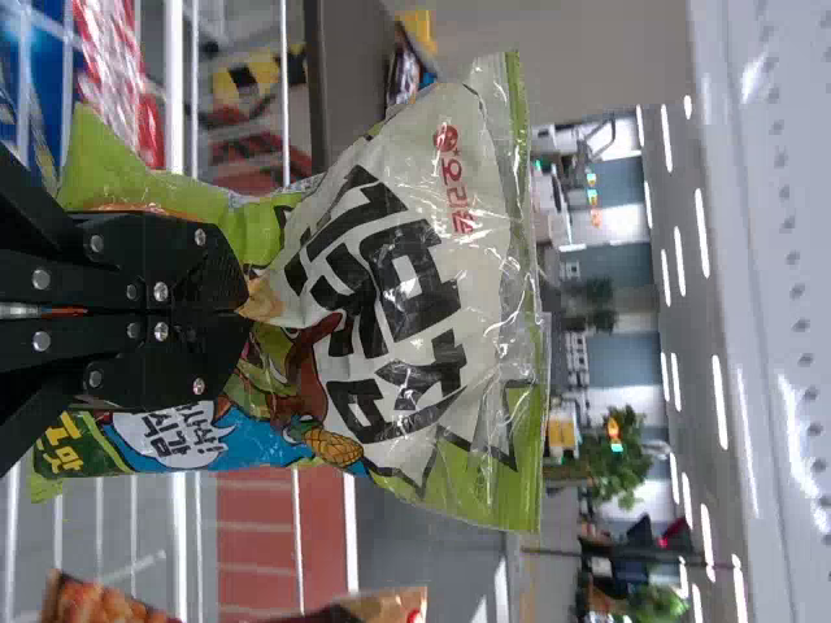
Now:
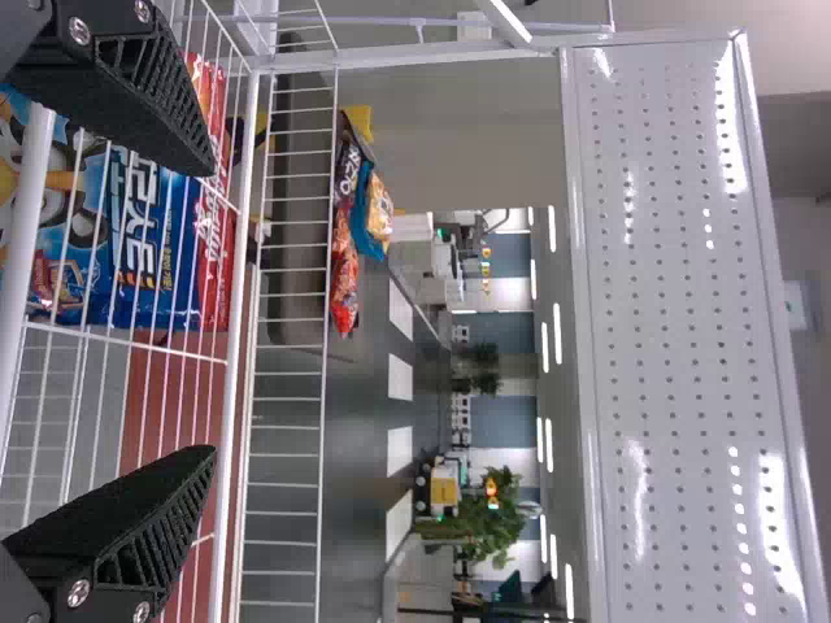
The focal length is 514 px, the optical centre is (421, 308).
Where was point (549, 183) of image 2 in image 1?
[659, 71]
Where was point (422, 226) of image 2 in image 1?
hidden
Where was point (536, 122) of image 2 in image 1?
out of view
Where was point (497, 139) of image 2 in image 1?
[587, 21]
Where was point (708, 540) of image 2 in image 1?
out of view
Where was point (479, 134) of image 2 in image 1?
[563, 18]
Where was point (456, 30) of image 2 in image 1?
out of view
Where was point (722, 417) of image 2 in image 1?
out of view
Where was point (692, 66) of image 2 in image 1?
out of view
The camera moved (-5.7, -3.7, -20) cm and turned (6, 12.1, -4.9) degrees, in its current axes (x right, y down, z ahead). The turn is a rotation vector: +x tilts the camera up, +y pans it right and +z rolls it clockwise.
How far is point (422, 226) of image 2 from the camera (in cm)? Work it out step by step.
Match in image 1: hidden, so can't triangulate
Depth ≈ 257.2 cm
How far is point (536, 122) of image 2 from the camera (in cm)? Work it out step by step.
Match in image 1: out of view, so can't triangulate
Depth ≈ 171.2 cm
